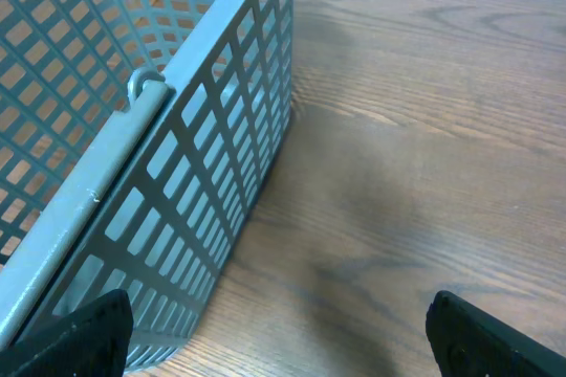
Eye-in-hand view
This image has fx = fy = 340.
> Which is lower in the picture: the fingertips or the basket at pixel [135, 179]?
The fingertips.
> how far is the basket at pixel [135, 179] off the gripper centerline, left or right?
5.6 cm left.
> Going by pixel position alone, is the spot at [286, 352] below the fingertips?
Yes.
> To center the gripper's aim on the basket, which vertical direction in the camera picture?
Up.
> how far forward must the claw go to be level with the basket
5.3 cm.
